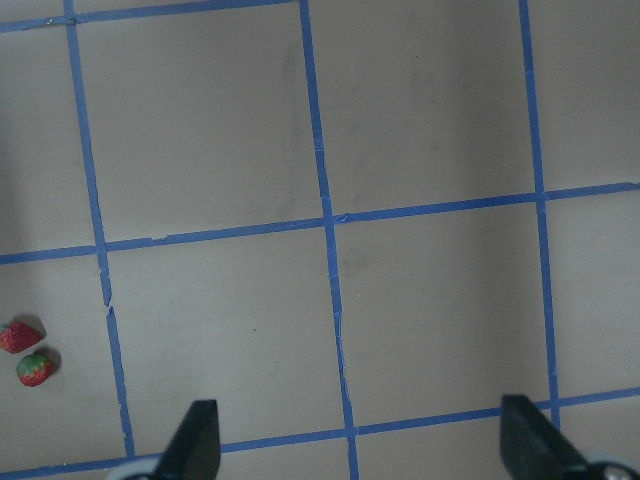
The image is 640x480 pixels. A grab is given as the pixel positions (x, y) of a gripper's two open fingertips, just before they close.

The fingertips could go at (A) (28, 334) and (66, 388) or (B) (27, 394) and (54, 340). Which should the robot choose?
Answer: B

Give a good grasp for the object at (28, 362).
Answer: [[16, 388], [63, 344]]

